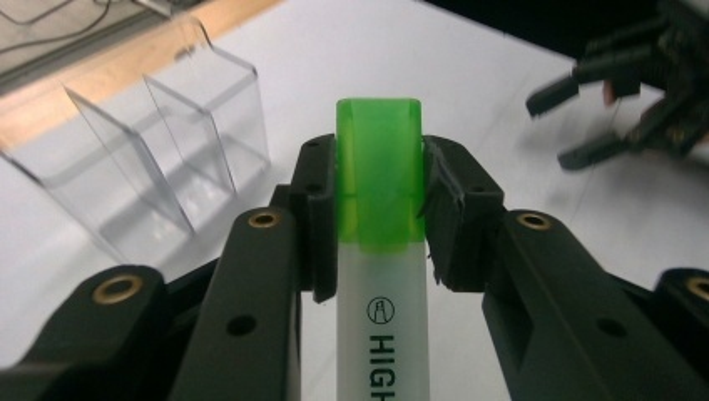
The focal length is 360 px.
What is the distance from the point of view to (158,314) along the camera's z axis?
0.062m

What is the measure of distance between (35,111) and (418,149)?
1.220ft

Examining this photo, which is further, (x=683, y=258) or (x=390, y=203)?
(x=683, y=258)

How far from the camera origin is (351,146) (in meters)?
0.090

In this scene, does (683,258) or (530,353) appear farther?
(683,258)

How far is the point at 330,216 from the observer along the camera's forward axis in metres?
0.080

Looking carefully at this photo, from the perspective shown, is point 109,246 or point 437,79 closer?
point 109,246

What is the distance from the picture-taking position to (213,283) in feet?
0.199

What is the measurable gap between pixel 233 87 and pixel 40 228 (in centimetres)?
17.3

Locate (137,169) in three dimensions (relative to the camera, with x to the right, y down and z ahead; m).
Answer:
(-0.118, -0.017, 0.196)

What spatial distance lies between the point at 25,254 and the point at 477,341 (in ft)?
0.981

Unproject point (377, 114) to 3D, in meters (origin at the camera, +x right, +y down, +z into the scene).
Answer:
(0.006, -0.022, 0.093)

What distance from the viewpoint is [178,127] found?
0.200 metres

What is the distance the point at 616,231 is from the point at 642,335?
0.284 meters

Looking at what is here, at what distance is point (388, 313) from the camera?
0.084 m

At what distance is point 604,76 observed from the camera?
28.6 cm

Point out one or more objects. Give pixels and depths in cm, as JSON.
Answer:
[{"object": "highlighter", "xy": [378, 251], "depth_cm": 8.6}, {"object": "organizer", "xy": [159, 151], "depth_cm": 20.0}]

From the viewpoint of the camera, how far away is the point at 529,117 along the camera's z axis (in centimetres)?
36.0
